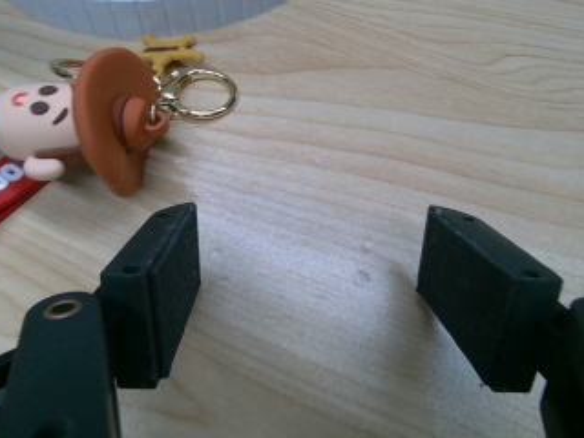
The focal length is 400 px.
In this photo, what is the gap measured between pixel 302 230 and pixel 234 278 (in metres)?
0.024

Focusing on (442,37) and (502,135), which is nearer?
(502,135)

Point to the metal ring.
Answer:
(203,90)

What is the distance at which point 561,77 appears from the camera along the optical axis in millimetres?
154

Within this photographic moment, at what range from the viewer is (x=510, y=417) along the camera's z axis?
0.311 ft

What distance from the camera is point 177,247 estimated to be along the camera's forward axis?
0.252ft

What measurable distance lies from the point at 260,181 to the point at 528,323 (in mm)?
81

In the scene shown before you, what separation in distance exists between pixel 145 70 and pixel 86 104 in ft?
0.097

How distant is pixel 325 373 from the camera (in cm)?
9.8

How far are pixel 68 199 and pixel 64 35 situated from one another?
8.1 centimetres

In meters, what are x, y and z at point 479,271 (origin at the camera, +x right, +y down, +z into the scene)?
(0.034, 0.010, 0.073)

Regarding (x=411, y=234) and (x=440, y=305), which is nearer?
(x=440, y=305)

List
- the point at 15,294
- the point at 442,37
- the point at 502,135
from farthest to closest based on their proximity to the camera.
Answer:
the point at 442,37
the point at 502,135
the point at 15,294

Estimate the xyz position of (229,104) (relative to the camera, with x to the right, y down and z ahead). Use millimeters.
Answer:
(-22, -40, 138)

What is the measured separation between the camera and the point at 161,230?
0.255ft

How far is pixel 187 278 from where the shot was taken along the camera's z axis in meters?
0.084

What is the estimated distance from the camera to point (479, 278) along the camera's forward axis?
2.89 inches

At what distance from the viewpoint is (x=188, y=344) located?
0.327 feet
